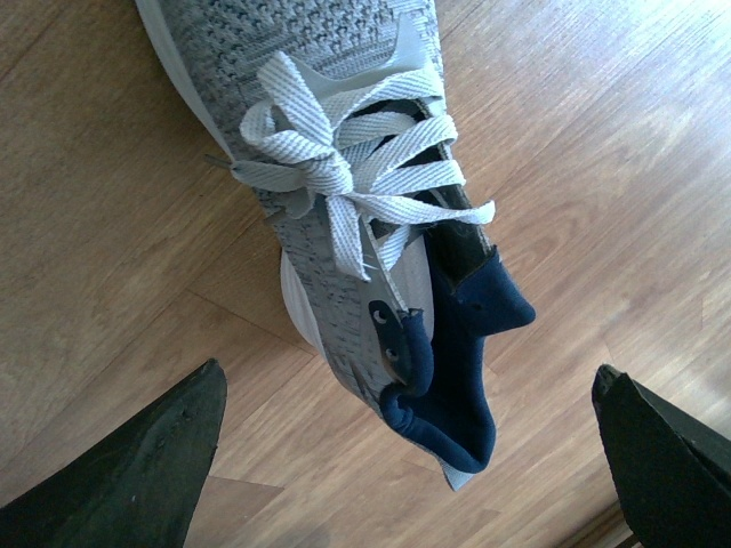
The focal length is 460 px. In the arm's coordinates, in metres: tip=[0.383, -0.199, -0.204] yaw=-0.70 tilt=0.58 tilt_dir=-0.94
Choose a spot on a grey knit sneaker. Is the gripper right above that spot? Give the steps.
Grey knit sneaker: pixel (377, 262)
Spot straight below the gripper: (264, 217)
Error right in the picture ≈ 0.017 m
Error up in the picture ≈ 0.002 m
Picture right, in the arm's axes = (cos(yaw), sin(yaw)) = (cos(-0.70), sin(-0.70)) = (0.765, -0.644)
Picture up, in the arm's axes = (-sin(yaw), cos(yaw)) = (0.644, 0.765)
Move = error right · picture right + error up · picture up = 0.017 · (0.765, -0.644) + 0.002 · (0.644, 0.765) = (0.014, -0.009) m
New position = tip + move = (0.383, -0.199) + (0.014, -0.009) = (0.397, -0.208) m
Length of the move = √(0.014² + (-0.009)²) = 0.017 m
Lined up (within 0.02 m)? 0.017 < 0.02, so yes
